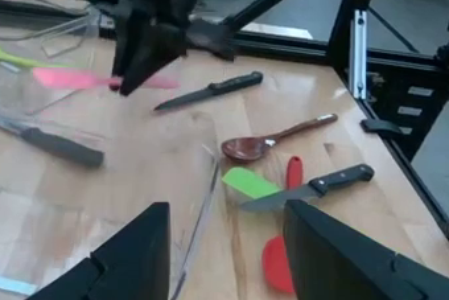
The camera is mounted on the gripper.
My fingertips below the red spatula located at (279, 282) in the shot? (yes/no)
no
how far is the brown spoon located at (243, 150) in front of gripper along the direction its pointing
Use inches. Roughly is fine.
14 in
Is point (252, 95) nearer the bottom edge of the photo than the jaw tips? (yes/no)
no
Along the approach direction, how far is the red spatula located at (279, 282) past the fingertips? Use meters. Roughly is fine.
0.19 m
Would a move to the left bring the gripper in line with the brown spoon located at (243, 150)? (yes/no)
no
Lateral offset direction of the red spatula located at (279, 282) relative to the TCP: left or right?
right
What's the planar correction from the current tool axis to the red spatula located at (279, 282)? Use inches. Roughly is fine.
right: 3 in, then down: 7 in
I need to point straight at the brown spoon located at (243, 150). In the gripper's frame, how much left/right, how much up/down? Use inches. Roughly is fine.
right: 2 in, then down: 5 in
